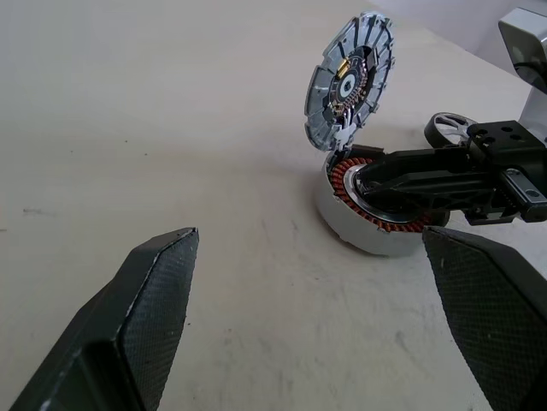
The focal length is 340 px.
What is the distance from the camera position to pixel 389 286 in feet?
0.683

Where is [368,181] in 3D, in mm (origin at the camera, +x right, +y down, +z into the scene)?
(64, -18, 231)

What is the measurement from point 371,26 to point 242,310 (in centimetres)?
17.9

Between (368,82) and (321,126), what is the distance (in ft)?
0.193

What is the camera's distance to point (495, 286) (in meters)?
0.071

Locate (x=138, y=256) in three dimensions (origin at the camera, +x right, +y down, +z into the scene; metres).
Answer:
(-0.031, 0.011, 0.075)

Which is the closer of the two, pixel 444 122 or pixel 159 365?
pixel 159 365

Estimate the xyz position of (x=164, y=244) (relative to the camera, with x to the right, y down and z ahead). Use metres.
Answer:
(-0.027, 0.009, 0.081)

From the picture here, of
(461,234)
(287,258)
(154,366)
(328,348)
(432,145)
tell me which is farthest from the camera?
(432,145)

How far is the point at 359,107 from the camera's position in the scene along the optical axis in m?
0.244

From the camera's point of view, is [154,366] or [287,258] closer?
[154,366]

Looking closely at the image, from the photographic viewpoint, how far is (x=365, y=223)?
0.675 feet

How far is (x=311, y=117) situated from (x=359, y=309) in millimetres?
115

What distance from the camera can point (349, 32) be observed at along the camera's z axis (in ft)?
0.607

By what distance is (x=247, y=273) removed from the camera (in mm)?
190

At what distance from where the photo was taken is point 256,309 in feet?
0.580

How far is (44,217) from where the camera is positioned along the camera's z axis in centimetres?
18.3

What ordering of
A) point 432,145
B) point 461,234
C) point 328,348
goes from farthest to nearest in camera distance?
point 432,145
point 328,348
point 461,234

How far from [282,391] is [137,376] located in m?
0.108

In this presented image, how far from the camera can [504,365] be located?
6.7cm

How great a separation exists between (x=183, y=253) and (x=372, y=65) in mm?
200

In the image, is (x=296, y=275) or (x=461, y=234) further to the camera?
(x=296, y=275)

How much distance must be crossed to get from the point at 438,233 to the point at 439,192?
0.111 m
